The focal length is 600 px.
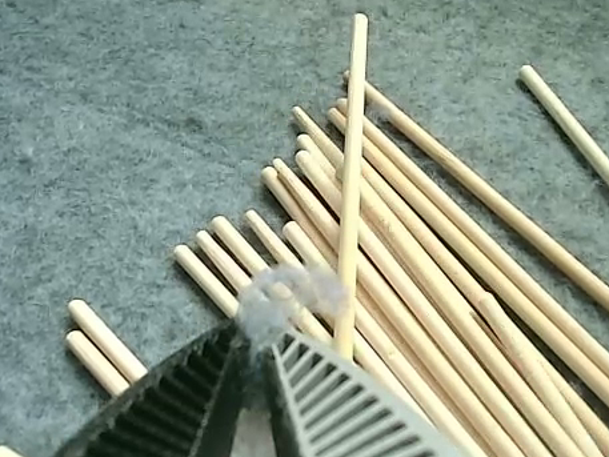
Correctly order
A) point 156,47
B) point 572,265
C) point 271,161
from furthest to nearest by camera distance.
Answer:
point 156,47 → point 271,161 → point 572,265

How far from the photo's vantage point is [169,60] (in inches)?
9.33

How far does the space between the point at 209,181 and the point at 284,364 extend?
0.11 m

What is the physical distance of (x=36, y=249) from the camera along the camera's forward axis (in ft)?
0.63

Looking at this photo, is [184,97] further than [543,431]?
Yes

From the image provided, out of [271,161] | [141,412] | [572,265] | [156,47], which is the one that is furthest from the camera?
[156,47]

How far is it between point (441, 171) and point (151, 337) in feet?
0.38

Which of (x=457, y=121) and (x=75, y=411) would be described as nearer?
(x=75, y=411)

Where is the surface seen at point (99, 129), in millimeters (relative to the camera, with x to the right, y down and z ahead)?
(-75, -36, 219)

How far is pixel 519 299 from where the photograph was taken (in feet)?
0.61

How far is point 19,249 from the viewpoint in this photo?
0.19 m

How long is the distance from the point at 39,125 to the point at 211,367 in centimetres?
14.5

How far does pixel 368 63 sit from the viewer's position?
0.791 ft

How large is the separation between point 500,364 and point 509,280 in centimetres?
3.0

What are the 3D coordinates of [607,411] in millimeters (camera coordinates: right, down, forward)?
(86, 52, 175)

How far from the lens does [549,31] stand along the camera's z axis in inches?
10.02

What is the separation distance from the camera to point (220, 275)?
0.19 metres

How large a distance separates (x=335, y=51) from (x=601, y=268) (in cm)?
12.7

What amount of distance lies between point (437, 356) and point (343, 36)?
139 millimetres

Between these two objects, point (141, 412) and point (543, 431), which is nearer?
point (141, 412)

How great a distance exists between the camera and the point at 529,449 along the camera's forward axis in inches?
6.39

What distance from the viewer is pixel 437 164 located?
0.710 feet

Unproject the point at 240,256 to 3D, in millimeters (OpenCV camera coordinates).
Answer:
(-20, 9, 191)
